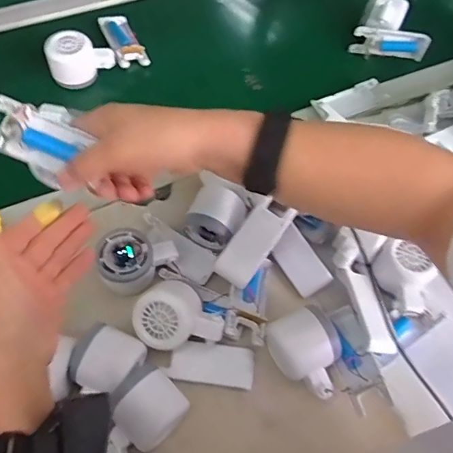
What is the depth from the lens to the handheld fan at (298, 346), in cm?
45.7
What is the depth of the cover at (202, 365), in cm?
46.9
